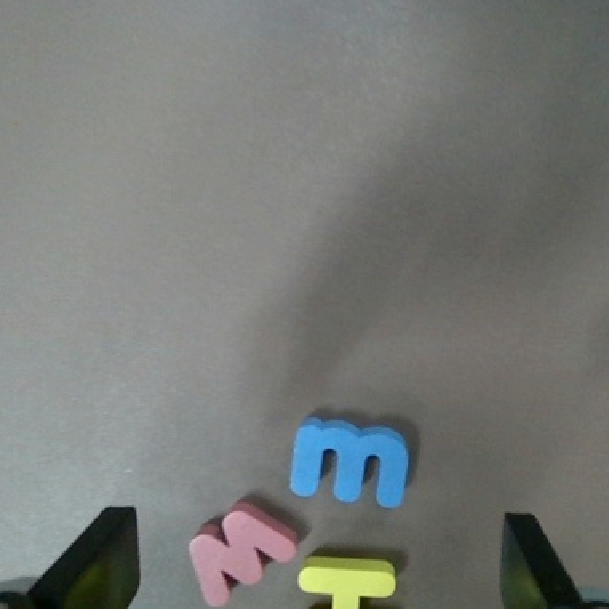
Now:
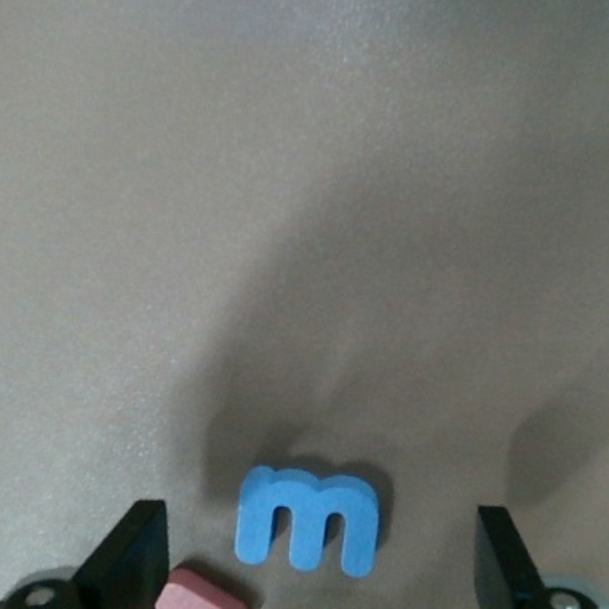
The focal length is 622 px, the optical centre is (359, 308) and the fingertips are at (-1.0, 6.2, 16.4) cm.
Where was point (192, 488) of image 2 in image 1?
[252, 436]
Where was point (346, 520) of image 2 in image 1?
[381, 462]
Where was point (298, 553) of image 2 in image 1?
[341, 488]
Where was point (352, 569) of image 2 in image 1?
[385, 503]
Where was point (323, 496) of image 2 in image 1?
[363, 441]
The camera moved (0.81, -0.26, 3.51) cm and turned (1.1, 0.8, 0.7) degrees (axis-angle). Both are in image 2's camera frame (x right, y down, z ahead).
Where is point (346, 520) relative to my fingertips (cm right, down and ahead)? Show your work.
Same point in image 1: (381, 462)
Lens distortion: small
With the camera's turn undone = (381, 462) rotated by (-1.1, -0.8, -0.7) degrees = (374, 474)
Parallax in y = 474 - 520 = -46 px
Pixels from centre = 474 - 308 = 166 px
Depth = (focal length * move down - pixels from centre * move ahead) / parallax = (622 * (-0.26) - 166 * 3.51) / (-46) = (-161.72 - 582.66) / (-46) = -744.38 / (-46) = 16.2 cm
Right of the camera = (x - centre x) * depth / focal length = (346 - 359) * 16.2 / 622 = -0.3 cm
Down from the camera = (y - centre y) * depth / focal length = (520 - 308) * 16.2 / 622 = 5.5 cm
Offset = (right, down, depth) - fingertips = (-0.3, 5.5, 16.2) - (-1.0, 6.2, 16.4) = (0.7, -0.7, -0.2) cm
Would the fingertips close on that exact spot? yes
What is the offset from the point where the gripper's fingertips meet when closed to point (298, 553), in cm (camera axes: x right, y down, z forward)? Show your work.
Same point in image 1: (341, 488)
Lens distortion: small
With the camera's turn undone = (341, 488) rotated by (-1.1, -0.8, -0.7) degrees = (334, 501)
Parallax in y = 501 - 553 = -52 px
Pixels from centre = 501 - 308 = 193 px
Depth = (focal length * move down - pixels from centre * move ahead) / parallax = (622 * (-0.26) - 193 * 3.51) / (-52) = (-161.72 - 677.43) / (-52) = -839.15 / (-52) = 16.1 cm
Right of the camera = (x - centre x) * depth / focal length = (298 - 359) * 16.1 / 622 = -1.6 cm
Down from the camera = (y - centre y) * depth / focal length = (553 - 308) * 16.1 / 622 = 6.3 cm
Offset = (right, down, depth) - fingertips = (-1.6, 6.3, 16.1) - (-1.0, 6.2, 16.4) = (-0.6, 0.1, -0.3) cm
Would the fingertips close on that exact spot? yes
